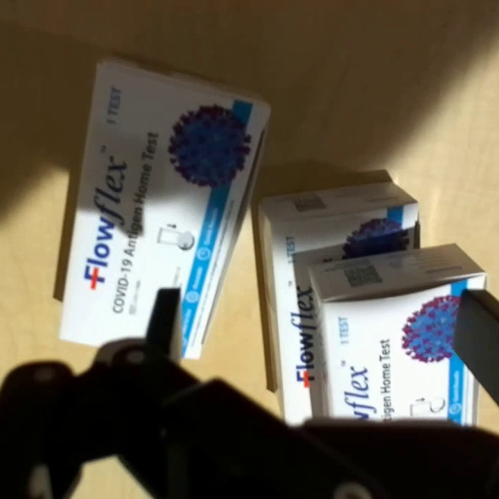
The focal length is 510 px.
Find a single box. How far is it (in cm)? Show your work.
Location: (163, 204)
Edges: (75, 198), (241, 226)
Size in the image = sqrt((241 - 75)**2 + (226 - 198)**2) = 168 px
Real size ~ 6.8 cm
Depth = focal length * real size / size in the image = 510 * 6.8 / 168 = 20.6 cm
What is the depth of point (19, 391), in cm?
10.2
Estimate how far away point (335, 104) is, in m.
0.224
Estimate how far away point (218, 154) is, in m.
0.197
